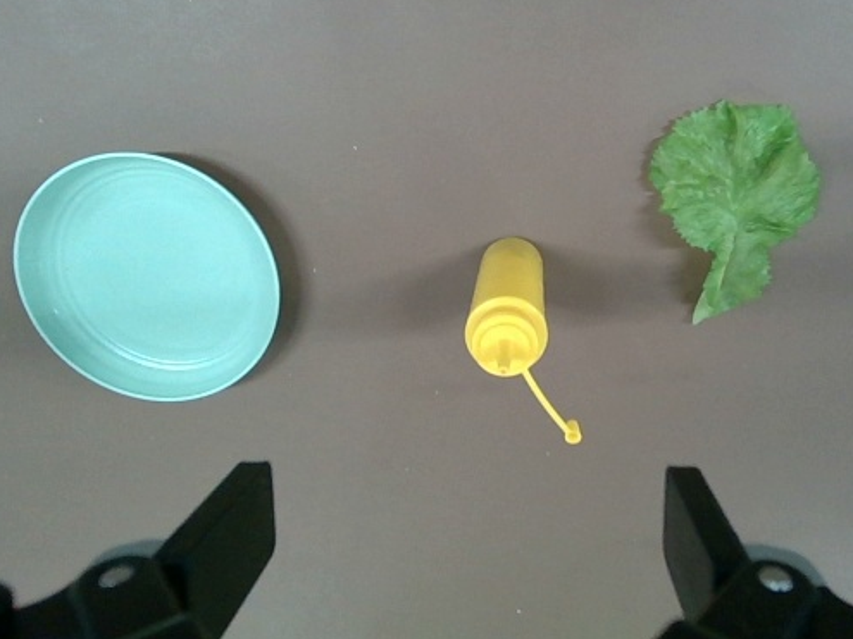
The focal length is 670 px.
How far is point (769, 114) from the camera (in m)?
0.471
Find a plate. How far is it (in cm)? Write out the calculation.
Pixel: (145, 269)
Endpoints: (49, 179), (243, 373)
Size in the image = sqrt((243 - 49)^2 + (373 - 179)^2) = 274 px
Physical size ≈ 19.7 cm
Distance = focal length * physical size / size in the image = 670 * 19.7 / 274 = 48.2 cm
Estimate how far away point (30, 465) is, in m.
0.574
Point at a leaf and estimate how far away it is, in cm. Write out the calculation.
Pixel: (734, 176)
Endpoints: (713, 107), (767, 284)
Size in the image = sqrt((767 - 713)^2 + (284 - 107)^2) = 185 px
Physical size ≈ 14.0 cm
Distance = focal length * physical size / size in the image = 670 * 14.0 / 185 = 50.7 cm
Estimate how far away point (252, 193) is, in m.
0.501
